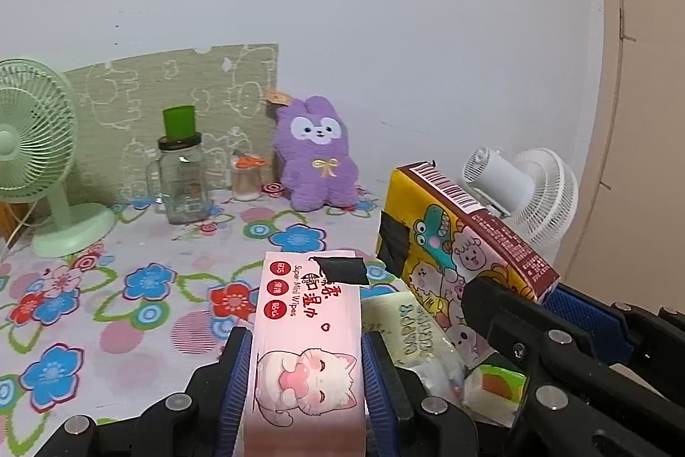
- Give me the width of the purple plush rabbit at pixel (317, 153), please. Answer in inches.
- 5.1 inches.
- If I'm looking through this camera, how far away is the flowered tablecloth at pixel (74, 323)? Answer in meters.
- 0.341 meters.
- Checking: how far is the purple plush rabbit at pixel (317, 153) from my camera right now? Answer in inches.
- 22.3 inches.
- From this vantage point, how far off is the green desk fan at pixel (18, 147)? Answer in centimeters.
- 32.8 centimeters.
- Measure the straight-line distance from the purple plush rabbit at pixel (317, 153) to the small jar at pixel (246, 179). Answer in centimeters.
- 13.4 centimeters.
